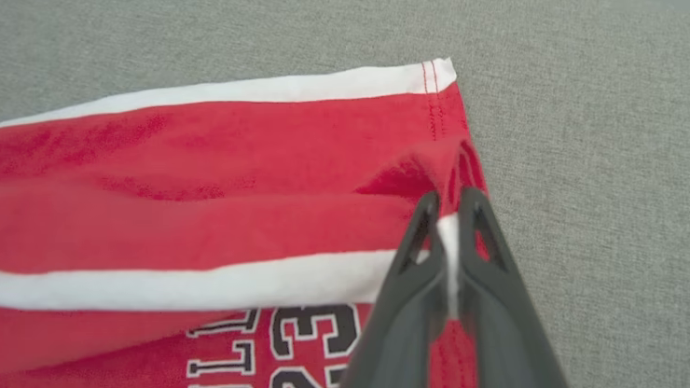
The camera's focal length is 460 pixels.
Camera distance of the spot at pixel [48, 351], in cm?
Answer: 17.5 centimetres
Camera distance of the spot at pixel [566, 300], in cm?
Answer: 18.0 centimetres
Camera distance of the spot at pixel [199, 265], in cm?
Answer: 16.0 centimetres
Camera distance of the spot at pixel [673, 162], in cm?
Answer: 19.9 centimetres
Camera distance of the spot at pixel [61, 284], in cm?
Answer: 17.2 centimetres
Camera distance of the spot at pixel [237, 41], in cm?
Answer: 26.3 centimetres
